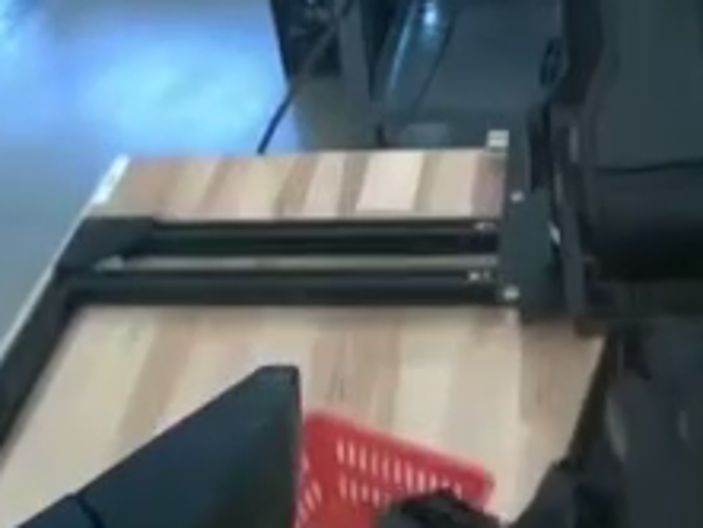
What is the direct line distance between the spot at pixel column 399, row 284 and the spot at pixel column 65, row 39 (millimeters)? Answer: Close to 2799 mm.
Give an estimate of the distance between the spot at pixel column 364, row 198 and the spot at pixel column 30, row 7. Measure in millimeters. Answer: About 3009 mm, straight-line.
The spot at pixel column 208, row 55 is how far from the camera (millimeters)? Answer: Somewhere near 3033 mm.
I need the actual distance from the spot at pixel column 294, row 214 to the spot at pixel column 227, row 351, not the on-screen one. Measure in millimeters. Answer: 144 mm
